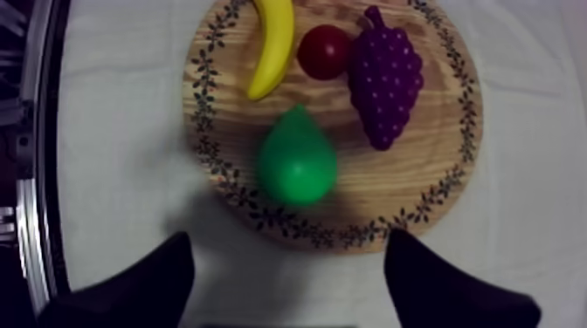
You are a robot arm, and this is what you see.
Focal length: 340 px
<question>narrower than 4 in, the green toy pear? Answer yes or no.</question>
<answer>yes</answer>
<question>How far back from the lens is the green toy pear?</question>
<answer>9.5 in or so.</answer>
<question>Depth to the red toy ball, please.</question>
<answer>Approximately 10.7 in.</answer>
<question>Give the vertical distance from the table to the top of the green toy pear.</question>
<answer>It reaches 2.3 in.</answer>
